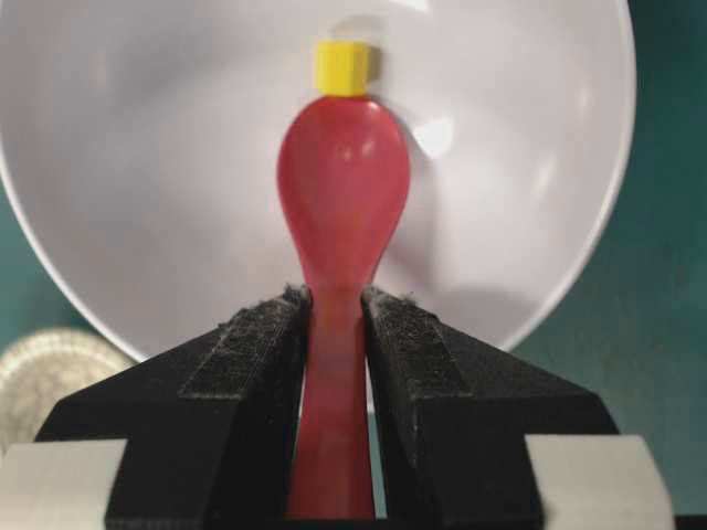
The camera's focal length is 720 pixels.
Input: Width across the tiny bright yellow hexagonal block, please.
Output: I'd put it at 1.5 cm.
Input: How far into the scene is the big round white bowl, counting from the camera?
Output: About 20.8 cm from the camera.
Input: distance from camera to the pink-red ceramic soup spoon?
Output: It's roughly 18.5 cm from the lens.
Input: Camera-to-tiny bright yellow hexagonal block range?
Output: Around 21.1 cm.
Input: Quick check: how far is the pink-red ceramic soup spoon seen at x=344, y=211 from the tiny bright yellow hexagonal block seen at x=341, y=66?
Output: Just about 5.2 cm.
